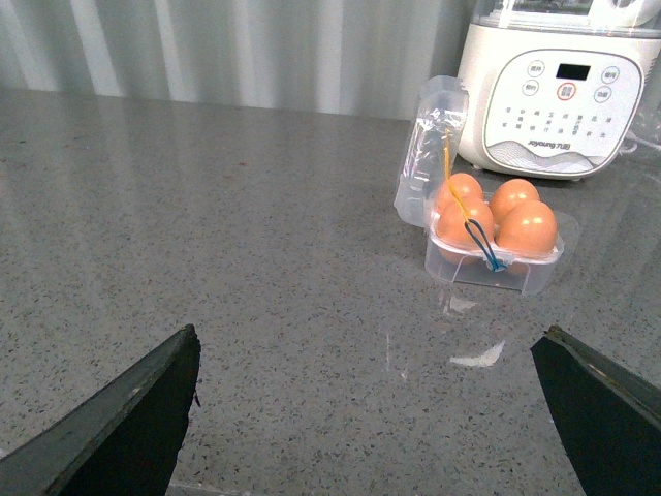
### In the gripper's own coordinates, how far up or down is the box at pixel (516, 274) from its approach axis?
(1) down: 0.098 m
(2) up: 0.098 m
(1)

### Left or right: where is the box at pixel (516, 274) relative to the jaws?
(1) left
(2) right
(2)

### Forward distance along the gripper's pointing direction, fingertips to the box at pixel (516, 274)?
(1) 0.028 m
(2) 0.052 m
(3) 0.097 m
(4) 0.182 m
(4)

